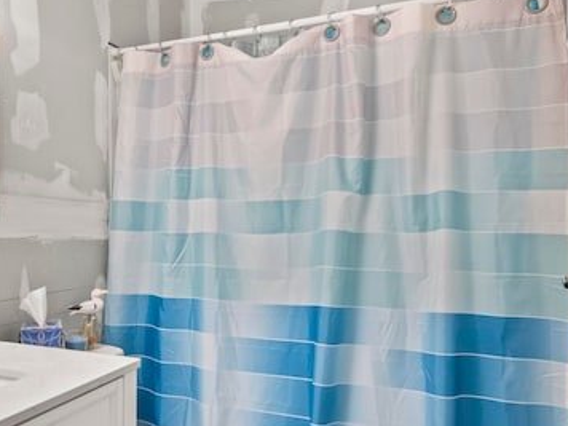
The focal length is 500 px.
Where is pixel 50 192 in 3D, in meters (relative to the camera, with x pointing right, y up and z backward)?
(-0.78, 0.07, -1.56)

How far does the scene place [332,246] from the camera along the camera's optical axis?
5.29ft

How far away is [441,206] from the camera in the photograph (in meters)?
1.57

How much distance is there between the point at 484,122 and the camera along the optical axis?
1.58 meters

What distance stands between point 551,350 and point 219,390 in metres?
1.01

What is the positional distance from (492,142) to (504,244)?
0.30m

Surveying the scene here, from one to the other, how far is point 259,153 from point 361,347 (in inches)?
28.2

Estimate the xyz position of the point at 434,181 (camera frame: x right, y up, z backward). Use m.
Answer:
(0.44, 0.09, -1.59)

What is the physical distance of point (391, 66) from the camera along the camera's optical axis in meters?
1.64

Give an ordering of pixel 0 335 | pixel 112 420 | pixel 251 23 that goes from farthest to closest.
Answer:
pixel 251 23 > pixel 0 335 > pixel 112 420

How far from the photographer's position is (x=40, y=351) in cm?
109

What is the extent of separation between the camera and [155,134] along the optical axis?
6.02 ft

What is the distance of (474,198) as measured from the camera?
1.57m

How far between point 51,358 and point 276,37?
137 centimetres

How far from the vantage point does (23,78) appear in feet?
4.76

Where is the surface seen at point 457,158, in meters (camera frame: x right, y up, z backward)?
(0.50, 0.16, -1.59)

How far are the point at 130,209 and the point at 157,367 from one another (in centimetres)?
60

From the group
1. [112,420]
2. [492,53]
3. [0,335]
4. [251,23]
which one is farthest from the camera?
[251,23]

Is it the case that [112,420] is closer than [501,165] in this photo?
Yes

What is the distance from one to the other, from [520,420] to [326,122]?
1.04 metres

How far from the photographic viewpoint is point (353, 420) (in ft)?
5.30

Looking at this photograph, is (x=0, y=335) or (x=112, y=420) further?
(x=0, y=335)

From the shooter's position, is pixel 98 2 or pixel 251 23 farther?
pixel 251 23
